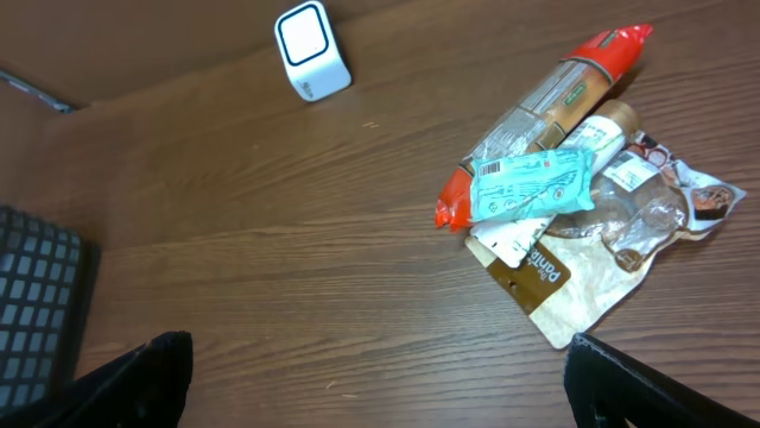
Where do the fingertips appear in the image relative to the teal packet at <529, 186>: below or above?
The fingertips appear below the teal packet at <529, 186> in the image.
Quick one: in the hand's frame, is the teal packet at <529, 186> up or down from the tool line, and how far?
It's 69 millimetres down in the gripper's frame.
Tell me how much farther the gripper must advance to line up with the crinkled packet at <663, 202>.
Still 270 millimetres.
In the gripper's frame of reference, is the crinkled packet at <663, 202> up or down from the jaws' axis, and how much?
The gripper should go 74 millimetres down.
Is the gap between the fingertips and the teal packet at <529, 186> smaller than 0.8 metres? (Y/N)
Y.
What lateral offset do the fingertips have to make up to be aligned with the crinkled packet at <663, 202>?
275 millimetres right, approximately.
